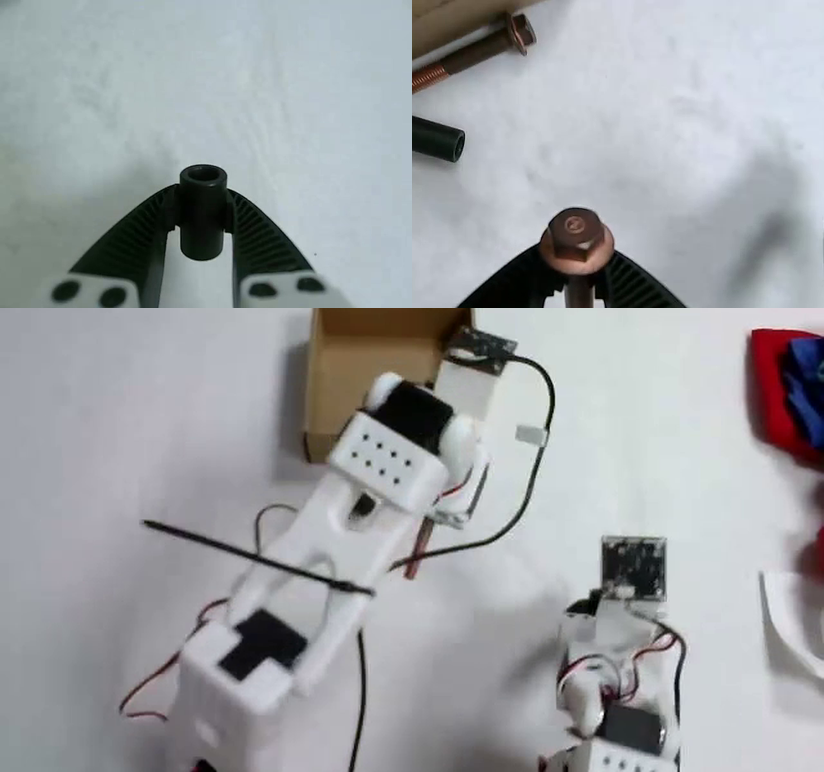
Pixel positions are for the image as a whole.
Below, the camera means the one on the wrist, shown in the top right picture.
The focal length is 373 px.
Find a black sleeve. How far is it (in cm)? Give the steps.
Location: (425, 136)
Opposite edges: (420, 153), (429, 120)
Size in the image = sqrt((429 - 420)^2 + (153 - 120)^2) = 34 px
True size: about 1.8 cm
Distance = focal length * true size / size in the image = 373 * 1.8 / 34 = 19.7 cm
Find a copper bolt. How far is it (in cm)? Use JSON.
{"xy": [576, 240], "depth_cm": 11.2}
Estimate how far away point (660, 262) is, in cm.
23.1
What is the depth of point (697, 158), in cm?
21.6
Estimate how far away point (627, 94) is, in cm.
20.6
